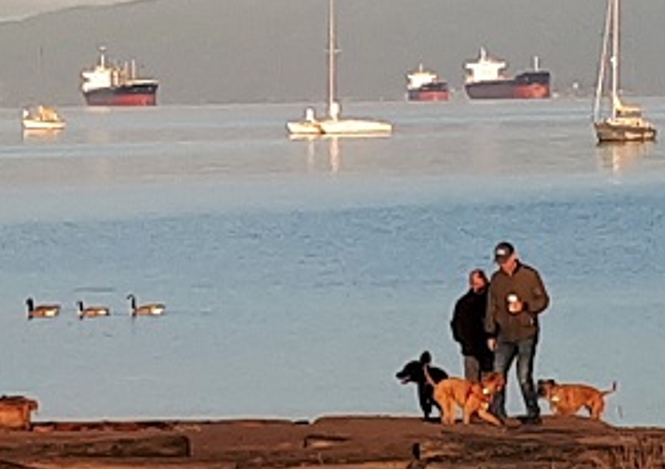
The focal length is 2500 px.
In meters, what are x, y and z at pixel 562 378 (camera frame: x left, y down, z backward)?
(-2.96, 1.85, -32.27)

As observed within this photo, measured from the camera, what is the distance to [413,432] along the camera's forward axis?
15084mm

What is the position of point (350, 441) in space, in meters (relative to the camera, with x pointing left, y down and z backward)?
(-0.10, 1.20, -14.42)

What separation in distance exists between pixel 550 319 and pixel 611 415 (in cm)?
1353

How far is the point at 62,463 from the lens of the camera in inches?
525

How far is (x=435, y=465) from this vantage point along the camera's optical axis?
12771mm

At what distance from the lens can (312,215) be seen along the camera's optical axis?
74685mm

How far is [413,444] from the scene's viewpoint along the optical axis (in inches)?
549

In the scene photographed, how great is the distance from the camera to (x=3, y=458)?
44.0ft

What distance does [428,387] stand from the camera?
61.5ft

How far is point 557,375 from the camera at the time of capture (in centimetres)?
3239

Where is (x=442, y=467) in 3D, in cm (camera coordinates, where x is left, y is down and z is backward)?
(-55, 118, -1266)

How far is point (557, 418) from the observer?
57.6ft
